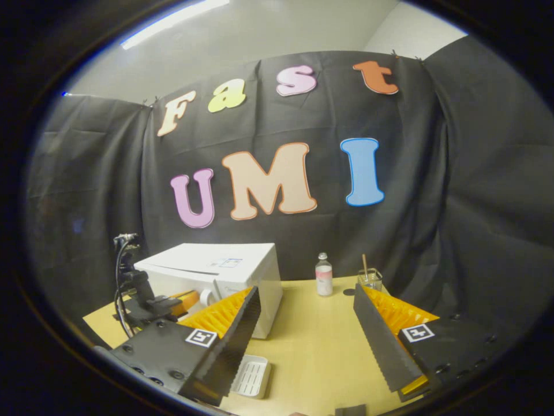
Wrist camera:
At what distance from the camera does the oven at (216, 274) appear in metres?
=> 0.401 meters
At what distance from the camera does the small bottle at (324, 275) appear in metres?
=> 0.580 meters
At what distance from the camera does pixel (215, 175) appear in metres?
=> 0.799 meters
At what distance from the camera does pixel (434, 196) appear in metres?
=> 0.559 meters
